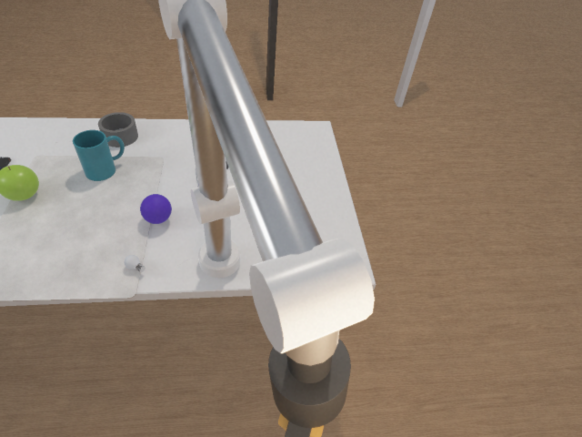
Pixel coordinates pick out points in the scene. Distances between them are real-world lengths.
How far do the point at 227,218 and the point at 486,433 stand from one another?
1.10 metres

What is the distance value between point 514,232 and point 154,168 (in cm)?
159.9

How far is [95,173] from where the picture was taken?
971 mm

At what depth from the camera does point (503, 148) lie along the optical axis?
228.5 centimetres

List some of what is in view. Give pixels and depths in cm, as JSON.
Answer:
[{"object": "mug", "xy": [97, 156], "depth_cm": 94.1}, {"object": "ball", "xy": [155, 208], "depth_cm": 86.6}, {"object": "bulb", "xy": [134, 263], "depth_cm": 80.8}]

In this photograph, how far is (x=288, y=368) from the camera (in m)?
0.38

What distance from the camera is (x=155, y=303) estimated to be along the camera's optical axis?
57.47 inches

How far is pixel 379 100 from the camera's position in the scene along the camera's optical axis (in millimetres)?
2531

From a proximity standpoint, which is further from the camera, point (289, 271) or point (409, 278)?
point (409, 278)

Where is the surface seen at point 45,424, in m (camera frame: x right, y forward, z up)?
(-0.707, 1.170, -0.595)

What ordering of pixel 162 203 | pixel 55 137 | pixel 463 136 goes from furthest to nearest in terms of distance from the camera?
1. pixel 463 136
2. pixel 55 137
3. pixel 162 203

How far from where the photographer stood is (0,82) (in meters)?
2.33

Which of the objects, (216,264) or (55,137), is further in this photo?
(55,137)

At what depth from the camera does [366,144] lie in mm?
2210

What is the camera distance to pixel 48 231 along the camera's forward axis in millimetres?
874

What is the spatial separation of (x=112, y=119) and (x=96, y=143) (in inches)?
5.91

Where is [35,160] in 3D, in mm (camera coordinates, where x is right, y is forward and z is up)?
(-642, 1021, 145)

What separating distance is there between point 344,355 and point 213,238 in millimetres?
430
